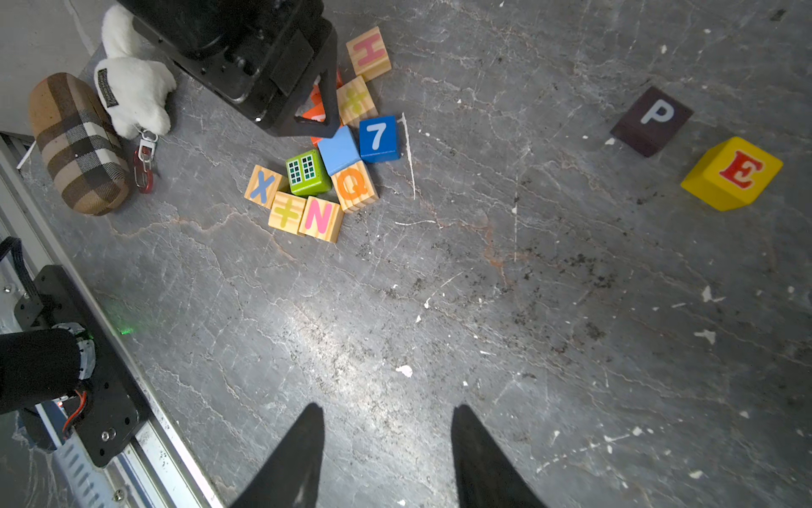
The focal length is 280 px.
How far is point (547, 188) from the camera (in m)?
0.209
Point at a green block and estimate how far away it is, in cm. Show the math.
Position in the image: (308, 177)
Endpoints: (289, 182), (325, 168)
Span in the image = √((325 − 289)² + (182 − 168)²) = 39 px
Physical span ≈ 3.2 cm
Depth = focal length × physical span / span in the image = 280 × 3.2 / 39 = 23.0 cm
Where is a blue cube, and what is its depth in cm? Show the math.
Position in the image: (379, 129)
Endpoints: (360, 141), (397, 138)
Span in the image = √((397 − 360)² + (141 − 138)²) = 37 px
Physical span ≈ 3.0 cm
Depth = focal length × physical span / span in the image = 280 × 3.0 / 37 = 22.7 cm
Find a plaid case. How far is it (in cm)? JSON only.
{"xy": [77, 140], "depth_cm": 27.5}
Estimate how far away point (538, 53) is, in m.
0.218
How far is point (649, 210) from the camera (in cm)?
19.4
